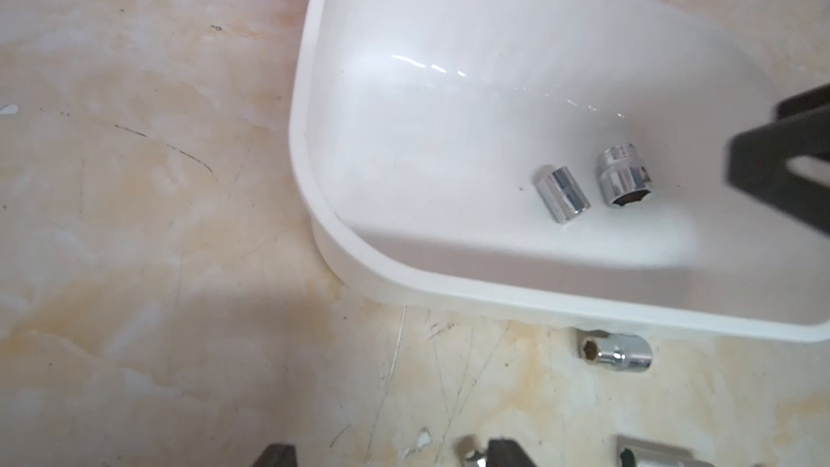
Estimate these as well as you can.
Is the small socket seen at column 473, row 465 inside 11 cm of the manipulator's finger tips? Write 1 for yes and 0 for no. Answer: 1
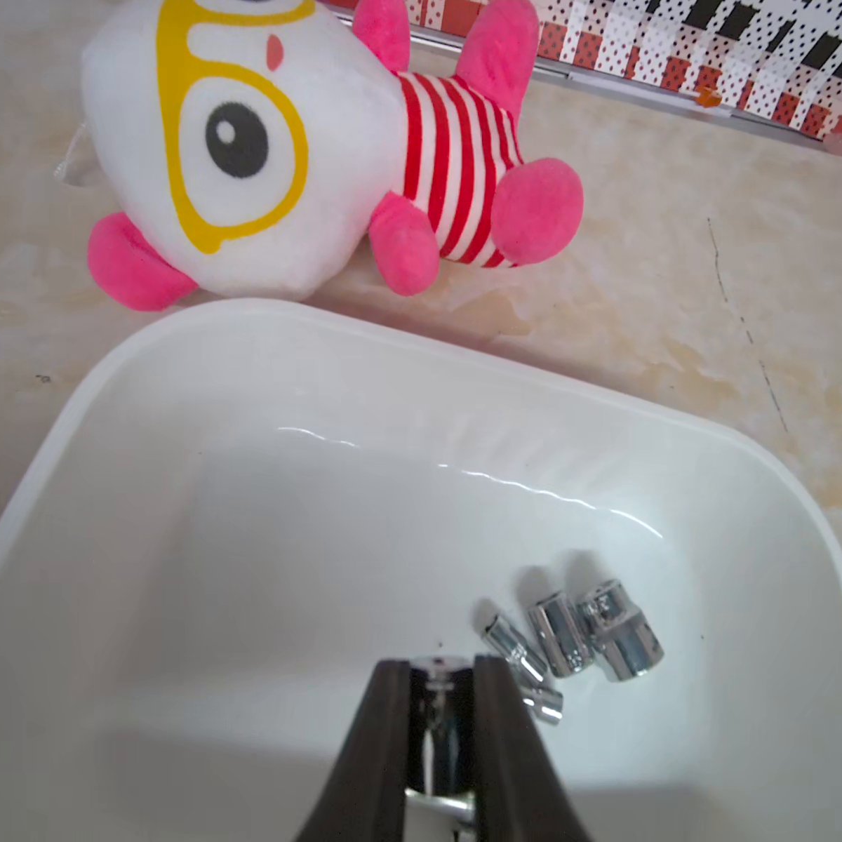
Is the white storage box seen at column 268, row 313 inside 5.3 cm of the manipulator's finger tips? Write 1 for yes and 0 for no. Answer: 0
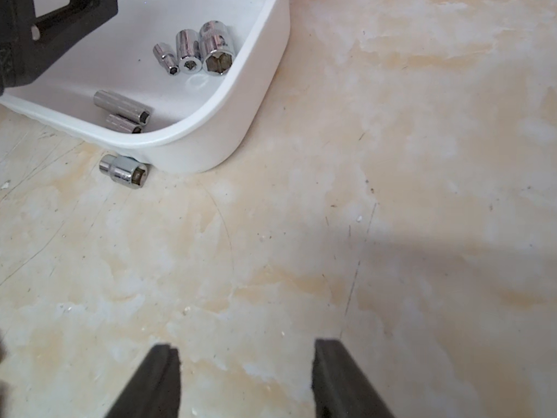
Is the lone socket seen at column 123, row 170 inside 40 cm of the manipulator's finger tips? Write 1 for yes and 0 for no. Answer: 1
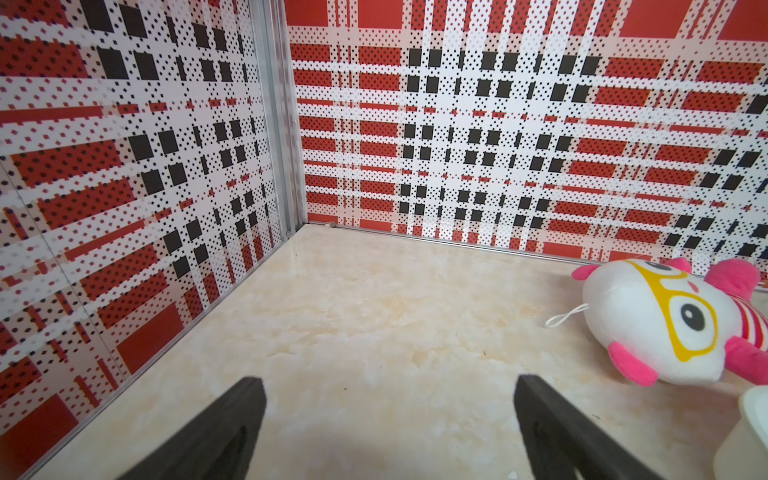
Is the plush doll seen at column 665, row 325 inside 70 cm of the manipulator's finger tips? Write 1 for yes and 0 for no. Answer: 1
